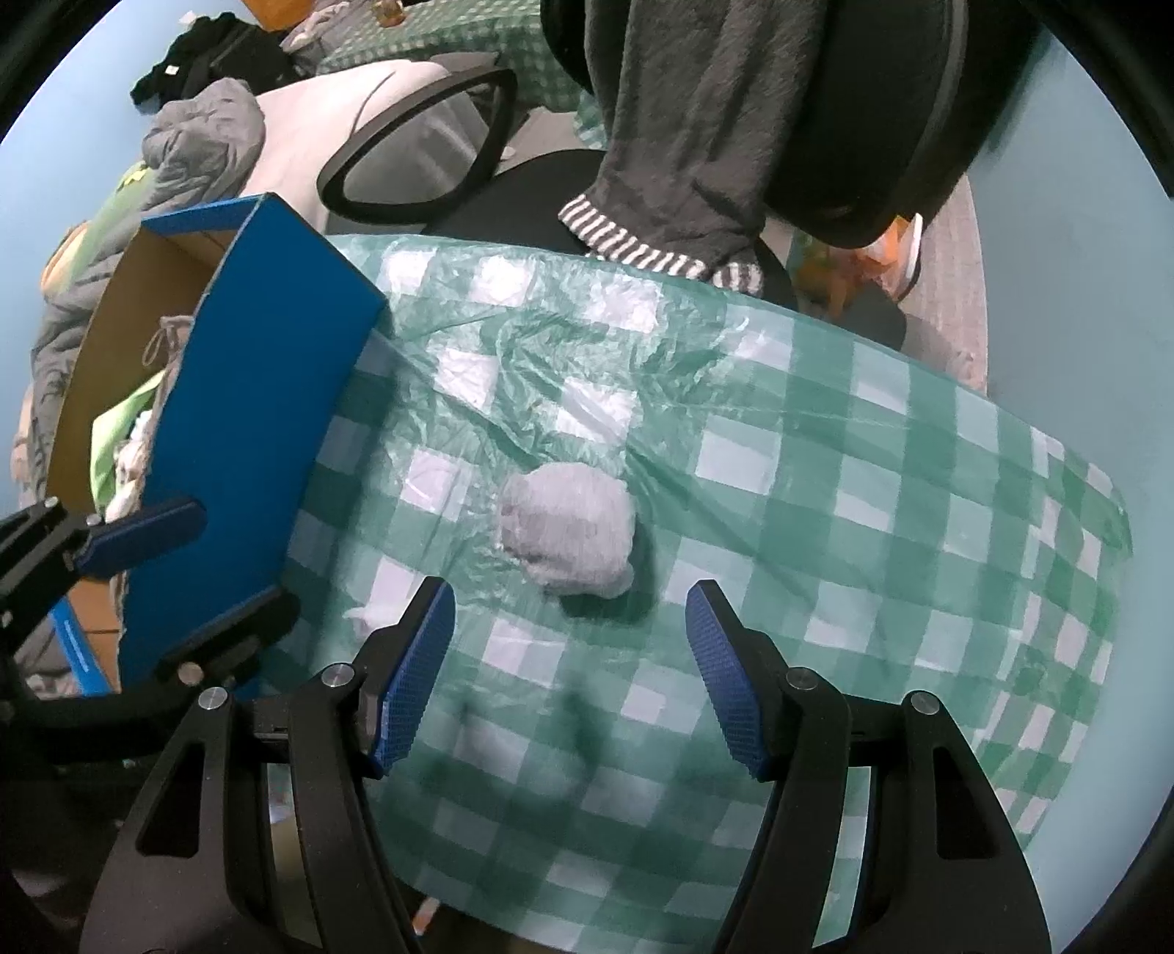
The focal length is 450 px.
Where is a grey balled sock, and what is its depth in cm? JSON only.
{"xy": [568, 532], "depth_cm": 15.8}
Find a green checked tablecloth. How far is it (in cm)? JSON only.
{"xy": [844, 528], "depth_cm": 18.1}
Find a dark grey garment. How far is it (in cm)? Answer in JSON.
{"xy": [704, 111], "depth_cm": 31.7}
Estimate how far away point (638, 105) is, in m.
0.365
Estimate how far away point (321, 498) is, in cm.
23.2
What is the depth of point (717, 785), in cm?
17.1
